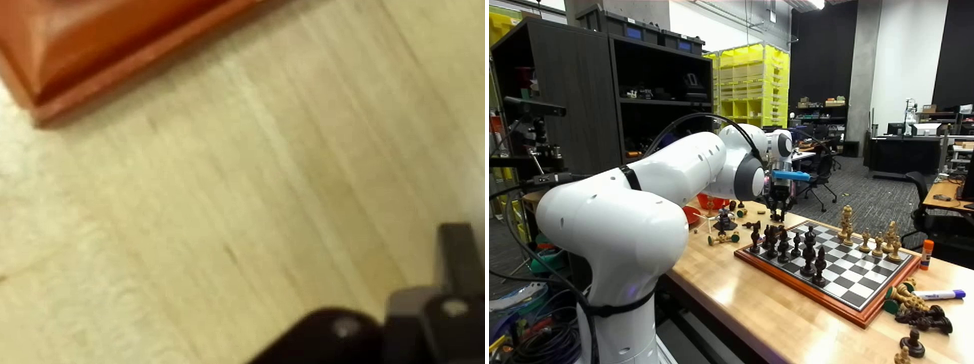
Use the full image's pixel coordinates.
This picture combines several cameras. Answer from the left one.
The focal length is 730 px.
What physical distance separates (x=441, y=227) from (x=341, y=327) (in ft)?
0.172

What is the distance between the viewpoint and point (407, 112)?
169 mm

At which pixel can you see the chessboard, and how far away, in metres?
(210, 9), 0.160 metres

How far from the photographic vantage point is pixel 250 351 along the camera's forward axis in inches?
6.81

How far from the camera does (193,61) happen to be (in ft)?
0.570

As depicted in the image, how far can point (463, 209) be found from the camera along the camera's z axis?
0.168 meters

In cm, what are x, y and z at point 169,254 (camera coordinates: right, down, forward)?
(-1.6, 1.7, 17.5)

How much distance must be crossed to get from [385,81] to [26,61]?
76 millimetres

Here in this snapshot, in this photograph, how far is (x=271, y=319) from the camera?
17.2cm

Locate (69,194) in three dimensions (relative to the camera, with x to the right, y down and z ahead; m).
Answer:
(-0.038, 0.003, 0.177)

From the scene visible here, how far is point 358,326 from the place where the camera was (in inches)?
4.63

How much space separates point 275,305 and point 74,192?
5.2cm

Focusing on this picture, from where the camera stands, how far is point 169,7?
0.159m

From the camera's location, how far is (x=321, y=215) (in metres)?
0.171

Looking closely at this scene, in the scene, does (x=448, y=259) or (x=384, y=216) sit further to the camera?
(x=384, y=216)

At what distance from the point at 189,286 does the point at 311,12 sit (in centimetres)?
6.9

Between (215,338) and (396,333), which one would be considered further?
(215,338)
